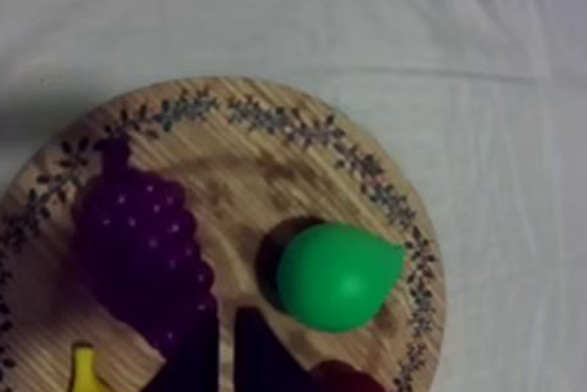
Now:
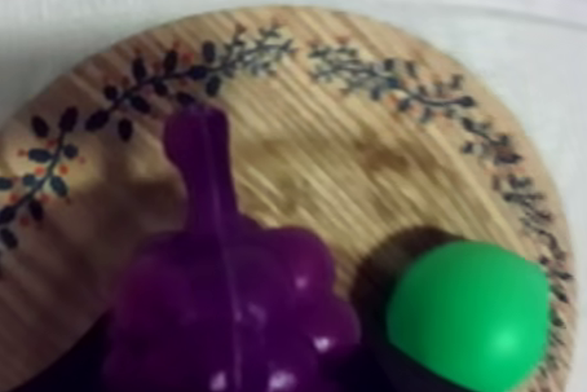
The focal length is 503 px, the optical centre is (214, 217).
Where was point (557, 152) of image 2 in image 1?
[426, 167]
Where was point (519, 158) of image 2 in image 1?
[382, 171]
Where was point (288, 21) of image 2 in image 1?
[215, 86]
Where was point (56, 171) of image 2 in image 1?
[75, 173]
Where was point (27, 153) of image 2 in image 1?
[58, 162]
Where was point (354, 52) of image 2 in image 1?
[257, 104]
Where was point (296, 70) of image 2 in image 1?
[219, 116]
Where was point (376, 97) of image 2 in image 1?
[271, 132]
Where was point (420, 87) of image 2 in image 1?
[303, 124]
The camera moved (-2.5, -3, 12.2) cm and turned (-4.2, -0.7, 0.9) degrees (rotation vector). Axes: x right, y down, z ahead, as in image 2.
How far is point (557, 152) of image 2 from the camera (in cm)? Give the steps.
In image 1: (426, 167)
Lens distortion: too large to triangulate
Depth by eye ≈ 22.6 cm
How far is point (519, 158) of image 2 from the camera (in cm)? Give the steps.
In image 1: (382, 171)
Lens distortion: too large to triangulate
Depth by eye ≈ 20.5 cm
